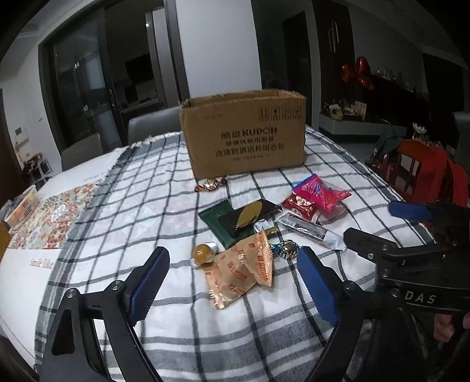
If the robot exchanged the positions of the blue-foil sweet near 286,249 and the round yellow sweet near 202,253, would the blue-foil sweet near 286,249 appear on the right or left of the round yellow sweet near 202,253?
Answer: left
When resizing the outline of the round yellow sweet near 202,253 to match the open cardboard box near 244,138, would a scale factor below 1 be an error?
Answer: yes
